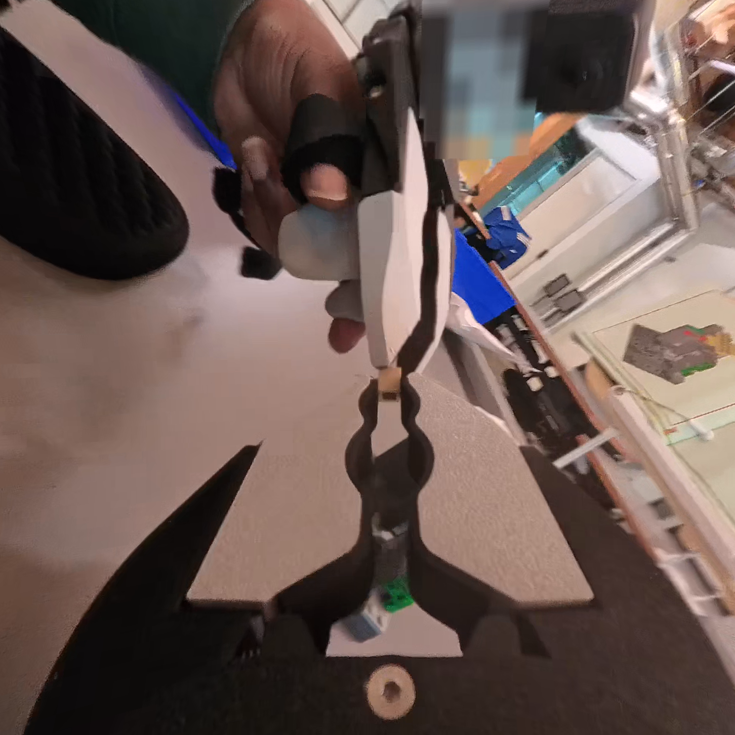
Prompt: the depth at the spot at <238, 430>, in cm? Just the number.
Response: 23.4

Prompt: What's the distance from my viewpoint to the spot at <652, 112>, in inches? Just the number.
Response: 151.5

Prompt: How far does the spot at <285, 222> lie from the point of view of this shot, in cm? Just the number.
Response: 16.8

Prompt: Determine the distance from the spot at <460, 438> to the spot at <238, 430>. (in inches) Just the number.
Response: 6.7

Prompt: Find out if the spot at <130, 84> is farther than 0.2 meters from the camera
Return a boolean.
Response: true

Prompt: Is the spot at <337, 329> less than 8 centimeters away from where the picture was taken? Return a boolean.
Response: false

